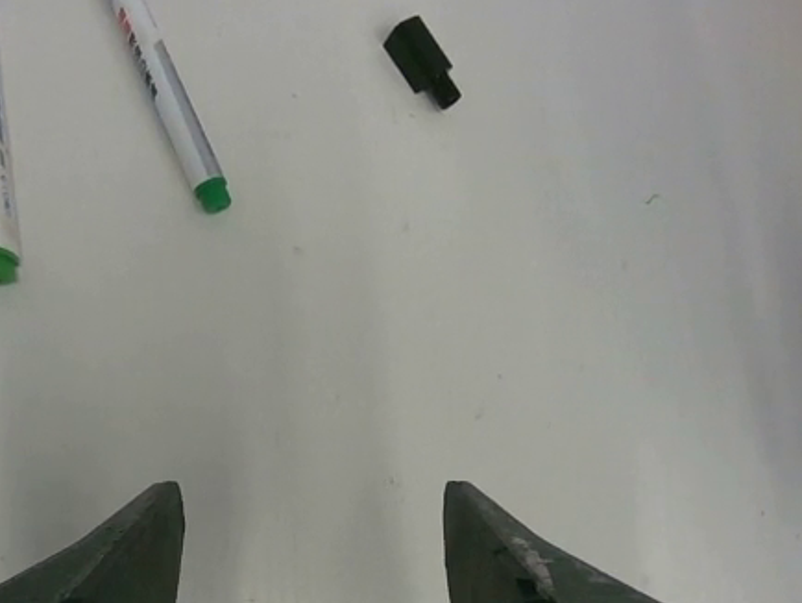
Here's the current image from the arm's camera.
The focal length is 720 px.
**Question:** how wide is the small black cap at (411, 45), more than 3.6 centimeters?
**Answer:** No.

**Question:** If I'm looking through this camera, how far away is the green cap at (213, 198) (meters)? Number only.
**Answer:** 0.220

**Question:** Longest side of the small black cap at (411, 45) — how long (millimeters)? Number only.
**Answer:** 34

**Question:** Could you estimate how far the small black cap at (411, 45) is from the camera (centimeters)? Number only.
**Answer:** 25.9

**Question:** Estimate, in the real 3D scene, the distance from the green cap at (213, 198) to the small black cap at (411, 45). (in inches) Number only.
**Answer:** 4.0

